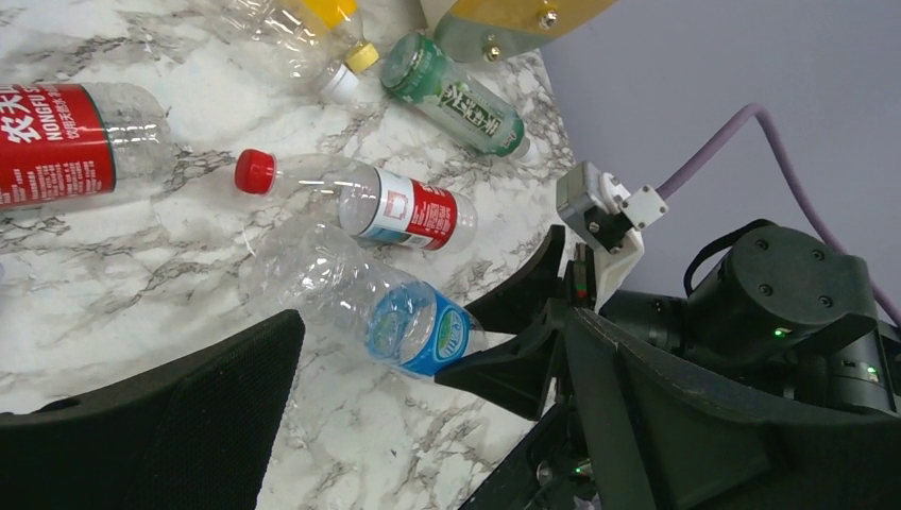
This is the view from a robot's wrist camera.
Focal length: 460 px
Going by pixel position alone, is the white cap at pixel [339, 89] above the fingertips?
yes
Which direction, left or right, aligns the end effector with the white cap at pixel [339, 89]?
left
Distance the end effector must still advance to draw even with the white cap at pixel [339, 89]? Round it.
11 in
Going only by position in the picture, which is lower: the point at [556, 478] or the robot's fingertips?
the point at [556, 478]
